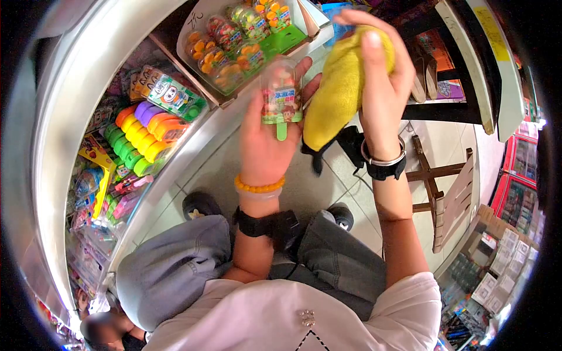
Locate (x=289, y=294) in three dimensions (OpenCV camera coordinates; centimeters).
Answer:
(1.8, 16.7, 20.1)

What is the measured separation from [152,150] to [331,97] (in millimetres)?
296

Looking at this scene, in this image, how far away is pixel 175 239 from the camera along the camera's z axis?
11.17 inches

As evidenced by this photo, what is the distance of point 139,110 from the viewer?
245 mm

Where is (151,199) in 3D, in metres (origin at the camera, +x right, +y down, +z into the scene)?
(-0.330, 0.075, 0.390)

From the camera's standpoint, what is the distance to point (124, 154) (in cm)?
25.6

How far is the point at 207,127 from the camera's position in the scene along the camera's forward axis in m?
0.363

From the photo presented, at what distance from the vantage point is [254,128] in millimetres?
183

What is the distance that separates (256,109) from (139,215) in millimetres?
455

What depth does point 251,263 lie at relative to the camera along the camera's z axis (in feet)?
0.916

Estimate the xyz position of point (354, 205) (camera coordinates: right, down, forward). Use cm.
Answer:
(28.6, 12.5, 60.9)

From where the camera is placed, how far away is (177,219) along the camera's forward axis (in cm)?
54.9

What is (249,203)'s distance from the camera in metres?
0.247

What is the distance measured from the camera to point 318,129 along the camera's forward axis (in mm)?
194
